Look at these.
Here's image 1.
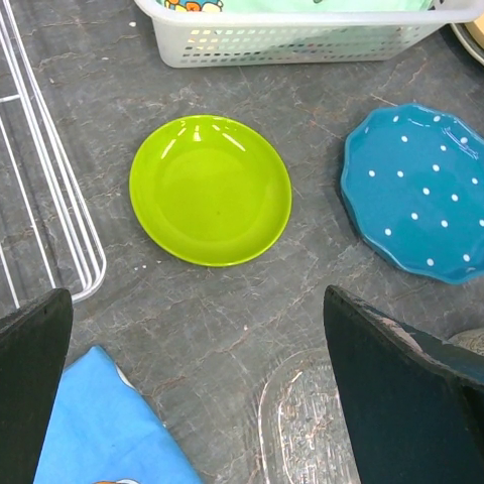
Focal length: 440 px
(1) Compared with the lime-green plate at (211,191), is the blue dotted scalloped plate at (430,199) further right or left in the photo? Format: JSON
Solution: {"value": "right"}
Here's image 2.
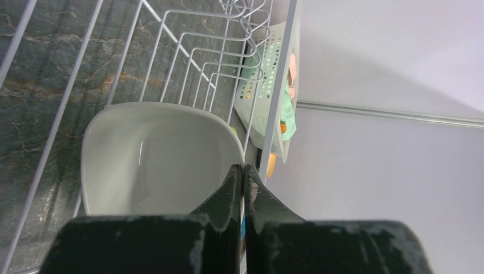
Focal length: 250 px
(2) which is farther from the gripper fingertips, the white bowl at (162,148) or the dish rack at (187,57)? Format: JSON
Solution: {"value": "dish rack"}
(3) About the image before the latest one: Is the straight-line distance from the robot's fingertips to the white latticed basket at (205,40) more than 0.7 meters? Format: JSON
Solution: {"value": false}
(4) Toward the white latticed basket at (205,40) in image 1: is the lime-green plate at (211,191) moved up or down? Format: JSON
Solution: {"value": "up"}
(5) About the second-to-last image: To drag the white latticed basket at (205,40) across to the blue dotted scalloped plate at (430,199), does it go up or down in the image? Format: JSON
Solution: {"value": "down"}
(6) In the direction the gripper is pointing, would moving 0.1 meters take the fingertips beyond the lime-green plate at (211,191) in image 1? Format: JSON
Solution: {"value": false}
